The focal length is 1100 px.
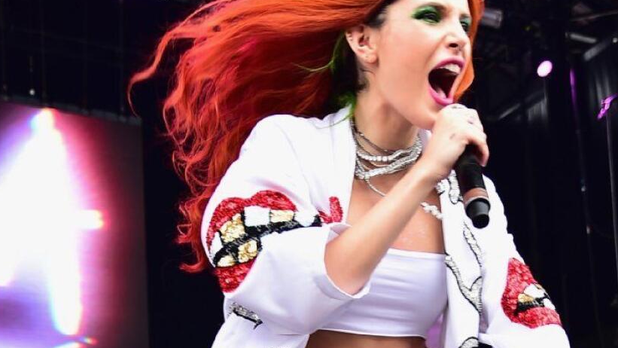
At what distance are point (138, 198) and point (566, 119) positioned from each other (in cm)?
271

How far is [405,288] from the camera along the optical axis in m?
1.46

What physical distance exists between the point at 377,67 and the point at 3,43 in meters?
4.74

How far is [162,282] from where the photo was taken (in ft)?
21.5

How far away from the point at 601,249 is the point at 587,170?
53 cm

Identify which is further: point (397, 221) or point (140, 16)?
point (140, 16)

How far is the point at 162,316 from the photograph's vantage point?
651 centimetres

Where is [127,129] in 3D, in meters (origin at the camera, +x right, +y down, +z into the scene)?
(-0.96, -0.24, 5.81)

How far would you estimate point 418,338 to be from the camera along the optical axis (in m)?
1.52

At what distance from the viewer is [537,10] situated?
6.32 m

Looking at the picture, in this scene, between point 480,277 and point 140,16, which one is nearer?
point 480,277

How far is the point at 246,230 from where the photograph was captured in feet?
4.26

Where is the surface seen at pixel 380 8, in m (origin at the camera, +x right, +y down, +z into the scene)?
(0.10, -0.23, 1.55)

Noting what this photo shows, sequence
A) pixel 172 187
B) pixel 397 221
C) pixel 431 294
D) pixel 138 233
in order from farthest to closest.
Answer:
1. pixel 172 187
2. pixel 138 233
3. pixel 431 294
4. pixel 397 221

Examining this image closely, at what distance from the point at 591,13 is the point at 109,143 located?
2.88 metres

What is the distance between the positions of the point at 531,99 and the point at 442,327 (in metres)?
6.65

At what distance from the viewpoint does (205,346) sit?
262 inches

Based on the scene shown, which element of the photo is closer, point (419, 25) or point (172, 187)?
point (419, 25)

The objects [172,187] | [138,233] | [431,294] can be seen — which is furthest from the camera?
[172,187]

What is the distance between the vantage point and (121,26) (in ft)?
21.5

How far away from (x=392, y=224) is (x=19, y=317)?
4.33 meters

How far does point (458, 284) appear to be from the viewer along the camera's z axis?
146 centimetres

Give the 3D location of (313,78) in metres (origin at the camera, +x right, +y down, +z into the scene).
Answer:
(0.01, -0.14, 1.64)
